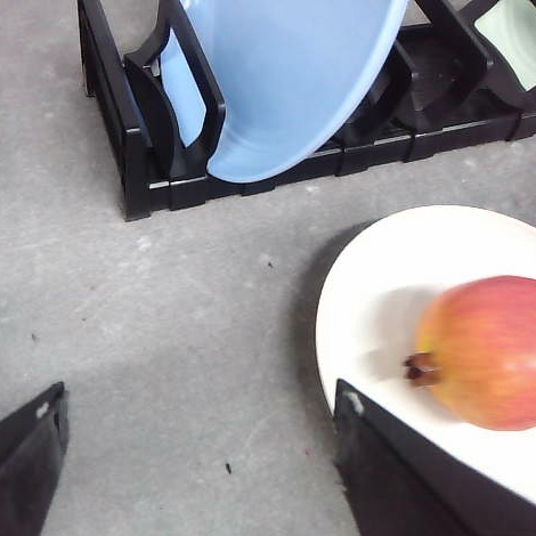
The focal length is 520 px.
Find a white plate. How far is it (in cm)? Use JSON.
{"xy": [421, 251], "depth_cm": 33.7}
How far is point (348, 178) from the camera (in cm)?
37.2
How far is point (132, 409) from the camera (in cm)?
27.8
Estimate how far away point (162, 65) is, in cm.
36.1
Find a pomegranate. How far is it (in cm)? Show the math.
Position in the image: (481, 358)
Edge pixels: (478, 281), (478, 424)
Span in pixels = 424 - 281 = 143 px
Physical span: about 7.2 cm
Distance = focal length * physical span / span in pixels = 520 * 7.2 / 143 = 26.2 cm
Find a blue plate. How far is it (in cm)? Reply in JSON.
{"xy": [294, 63], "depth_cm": 29.2}
